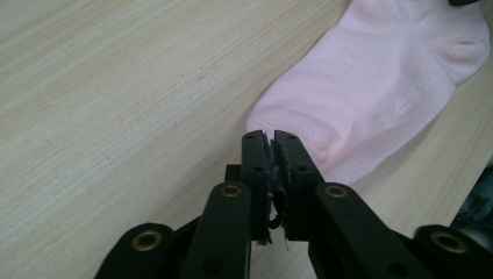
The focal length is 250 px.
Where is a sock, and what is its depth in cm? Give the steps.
Location: (377, 74)
Endpoints: (327, 34), (423, 126)
Apparent size = sqrt((423 - 327)^2 + (126 - 34)^2) = 133 px
True size ≈ 7.5 cm
Depth = focal length * true size / apparent size = 250 * 7.5 / 133 = 14.1 cm
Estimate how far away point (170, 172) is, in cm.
11.8
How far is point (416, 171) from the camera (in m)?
0.138
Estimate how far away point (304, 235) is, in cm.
7.8
